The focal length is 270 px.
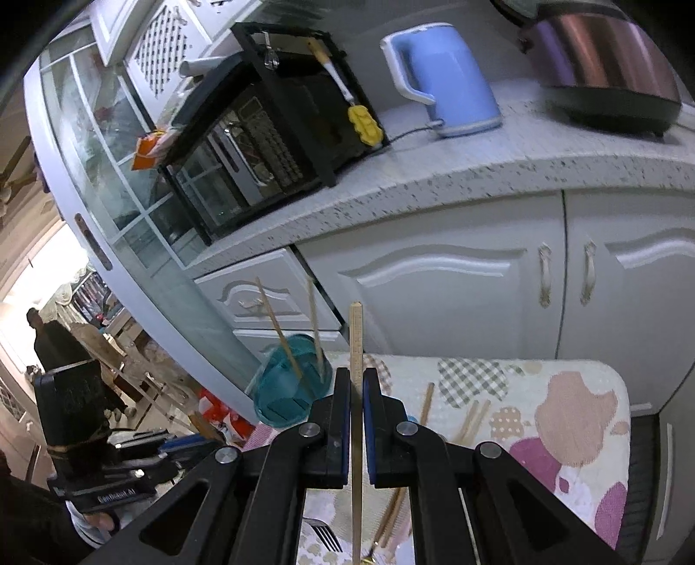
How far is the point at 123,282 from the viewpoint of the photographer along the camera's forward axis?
1.858ft

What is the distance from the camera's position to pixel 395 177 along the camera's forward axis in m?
0.33

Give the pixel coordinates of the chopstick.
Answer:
(356, 348)

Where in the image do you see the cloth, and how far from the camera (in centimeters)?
(565, 391), 24.9 centimeters

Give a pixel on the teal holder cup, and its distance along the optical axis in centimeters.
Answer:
[287, 391], 36.4 centimeters

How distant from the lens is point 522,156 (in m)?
0.21

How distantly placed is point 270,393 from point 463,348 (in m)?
0.36

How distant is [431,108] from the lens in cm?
39.6

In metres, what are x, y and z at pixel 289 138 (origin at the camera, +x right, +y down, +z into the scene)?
(-0.110, -0.307, 0.407)

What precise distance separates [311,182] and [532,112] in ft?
1.95

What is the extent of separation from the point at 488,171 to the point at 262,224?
17.45 inches

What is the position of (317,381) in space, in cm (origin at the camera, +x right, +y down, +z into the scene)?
(-4.6, 10.2, 36.3)

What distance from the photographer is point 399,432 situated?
0.08 meters

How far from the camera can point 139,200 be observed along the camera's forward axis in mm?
622

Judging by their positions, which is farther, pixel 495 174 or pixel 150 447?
pixel 495 174

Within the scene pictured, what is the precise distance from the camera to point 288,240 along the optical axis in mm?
444

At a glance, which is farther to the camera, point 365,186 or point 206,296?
point 206,296

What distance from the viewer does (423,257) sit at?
389mm

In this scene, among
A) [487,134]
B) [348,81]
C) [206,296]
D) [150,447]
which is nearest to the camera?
[150,447]

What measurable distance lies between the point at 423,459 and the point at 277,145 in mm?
524
